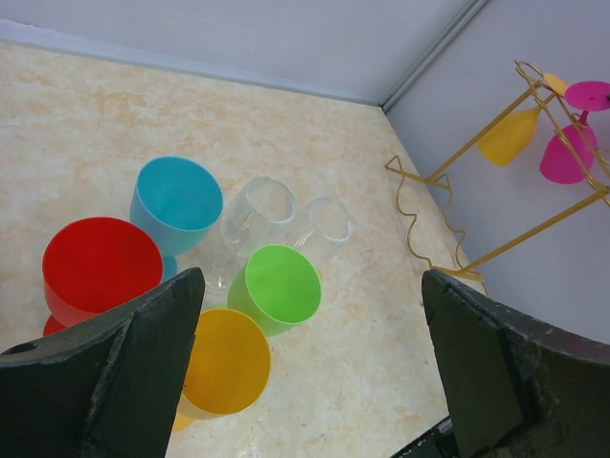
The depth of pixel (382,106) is 41.4 inches.
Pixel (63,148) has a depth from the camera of 19.6 inches.
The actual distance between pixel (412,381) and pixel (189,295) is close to 21.7 inches.
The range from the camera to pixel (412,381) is 23.3 inches.
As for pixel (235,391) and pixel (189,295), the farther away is pixel (235,391).
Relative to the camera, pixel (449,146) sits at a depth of 37.0 inches.
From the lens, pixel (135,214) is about 13.7 inches away.
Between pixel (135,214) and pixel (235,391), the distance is 7.2 inches.
